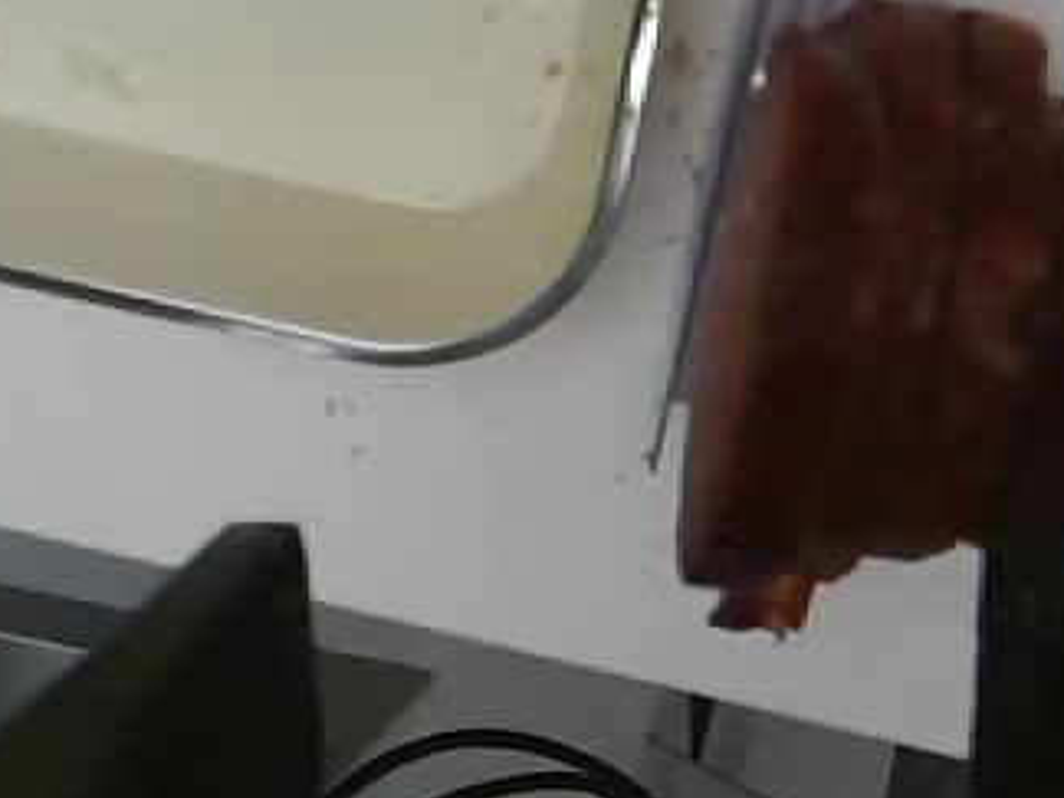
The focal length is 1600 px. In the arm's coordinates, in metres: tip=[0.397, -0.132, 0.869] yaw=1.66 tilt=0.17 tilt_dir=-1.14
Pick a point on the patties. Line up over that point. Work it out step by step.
Patties: at (937, 313)
Spot straight below the gripper: (706, 406)
Gap right in the picture ~ 0.021 m
Gap up in the picture ~ 0.009 m
Picture right, in the arm's axes = (cos(yaw), sin(yaw)) = (cos(1.66), sin(1.66)) = (-0.089, 0.996)
Picture up, in the arm's axes = (-sin(yaw), cos(yaw)) = (-0.996, -0.089)
Move = gap right * picture right + gap up * picture up = 0.021 * (-0.089, 0.996) + 0.009 * (-0.996, -0.089) = (-0.011, 0.020) m
Target = tip + move = (0.397, -0.132) + (-0.011, 0.020) = (0.386, -0.112) m
Distance to move = sqrt((-0.011)**2 + 0.020**2) = 0.023 m
Already lined up (within 0.02 m)? 0.023 >= 0.02, so no
